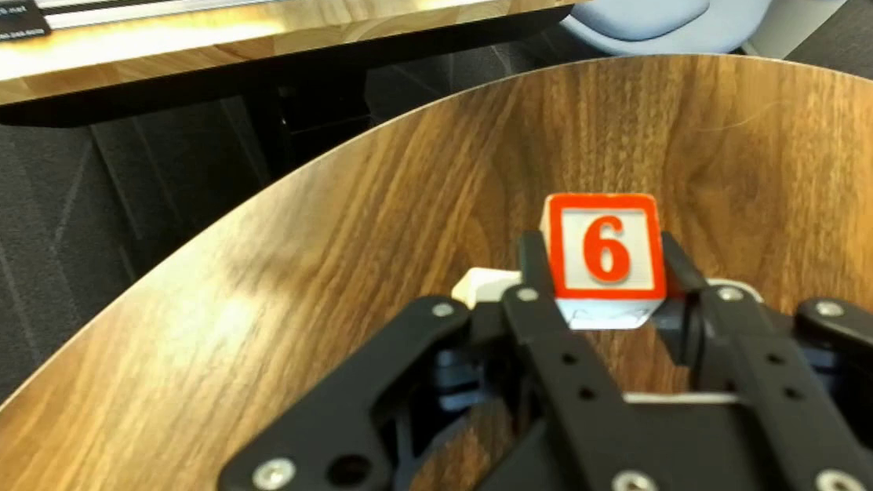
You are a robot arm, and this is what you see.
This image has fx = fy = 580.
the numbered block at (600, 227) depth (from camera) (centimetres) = 15
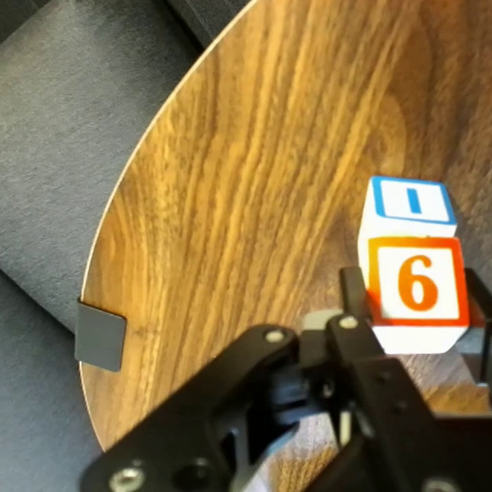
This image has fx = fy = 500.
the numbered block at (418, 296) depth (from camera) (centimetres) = 15
